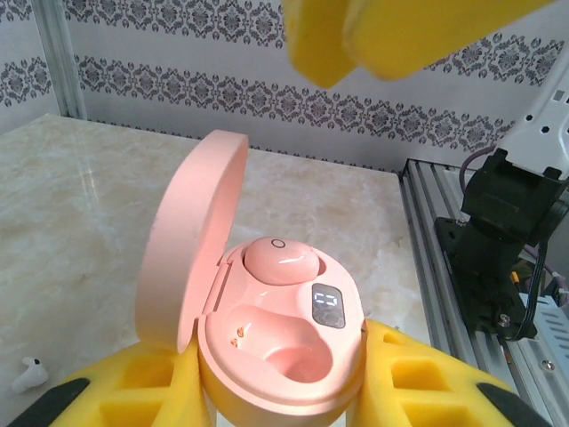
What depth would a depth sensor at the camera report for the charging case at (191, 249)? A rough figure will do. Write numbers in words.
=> Six centimetres.
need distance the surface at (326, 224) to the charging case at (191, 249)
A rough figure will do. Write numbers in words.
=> Forty-four centimetres.
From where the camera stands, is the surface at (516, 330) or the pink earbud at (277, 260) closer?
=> The pink earbud at (277, 260).
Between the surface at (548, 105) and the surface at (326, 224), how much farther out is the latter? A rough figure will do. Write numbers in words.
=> Eighteen centimetres.
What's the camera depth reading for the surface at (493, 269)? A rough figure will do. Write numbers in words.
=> Forty centimetres.
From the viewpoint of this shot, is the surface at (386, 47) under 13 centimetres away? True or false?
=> True.
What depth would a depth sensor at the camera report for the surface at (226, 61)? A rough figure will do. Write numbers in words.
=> Sixty-six centimetres.
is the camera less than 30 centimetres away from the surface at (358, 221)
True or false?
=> False.
